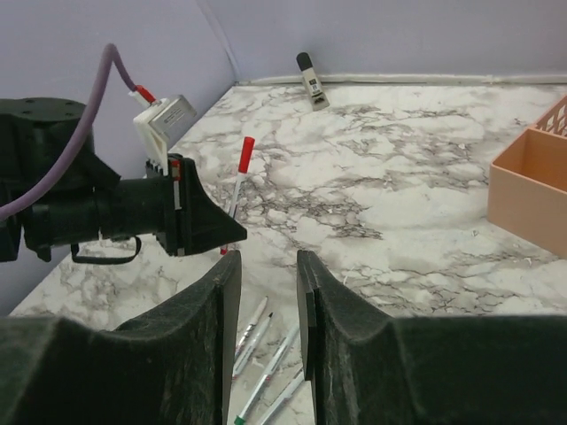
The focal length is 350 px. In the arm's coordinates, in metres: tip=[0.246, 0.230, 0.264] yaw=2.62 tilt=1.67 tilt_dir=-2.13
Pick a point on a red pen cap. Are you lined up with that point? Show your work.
Red pen cap: at (246, 152)
Where the gripper would land if it went straight down: (373, 416)
Offset right in the picture ≈ -0.071 m
Offset up in the picture ≈ 0.240 m
Picture right, in the arm's axes = (cos(yaw), sin(yaw)) = (cos(2.62), sin(2.62)) = (-0.867, 0.498)
Picture up, in the arm's axes = (-sin(yaw), cos(yaw)) = (-0.498, -0.867)
Move = offset right × picture right + offset up × picture up = -0.071 × (-0.867, 0.498) + 0.240 × (-0.498, -0.867) = (-0.058, -0.243) m
New position = tip + move = (0.246, 0.230) + (-0.058, -0.243) = (0.188, -0.013) m
Length of the move = √((-0.058)² + (-0.243)²) = 0.250 m
Lined up (within 0.02 m)? 0.250 ≥ 0.02, so no
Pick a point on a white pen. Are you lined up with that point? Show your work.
White pen: at (260, 309)
Where the gripper would land if it went straight down: (373, 416)
Offset right in the picture ≈ -0.113 m
Offset up in the picture ≈ 0.130 m
Picture right, in the arm's axes = (cos(yaw), sin(yaw)) = (cos(2.62), sin(2.62)) = (-0.867, 0.498)
Picture up, in the arm's axes = (-sin(yaw), cos(yaw)) = (-0.498, -0.867)
Move = offset right × picture right + offset up × picture up = -0.113 × (-0.867, 0.498) + 0.130 × (-0.498, -0.867) = (0.033, -0.169) m
New position = tip + move = (0.246, 0.230) + (0.033, -0.169) = (0.279, 0.061) m
Length of the move = √(0.033² + (-0.169)²) = 0.172 m
Lined up (within 0.02 m)? 0.172 ≥ 0.02, so no
